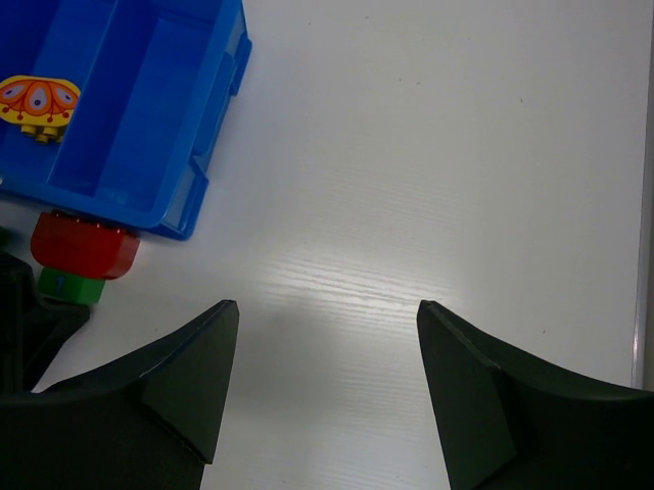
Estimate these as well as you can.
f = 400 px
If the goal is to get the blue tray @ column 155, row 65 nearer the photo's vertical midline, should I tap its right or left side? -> left
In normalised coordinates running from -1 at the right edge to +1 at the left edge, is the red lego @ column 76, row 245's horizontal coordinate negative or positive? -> positive
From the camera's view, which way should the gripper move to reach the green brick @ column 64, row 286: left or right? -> left
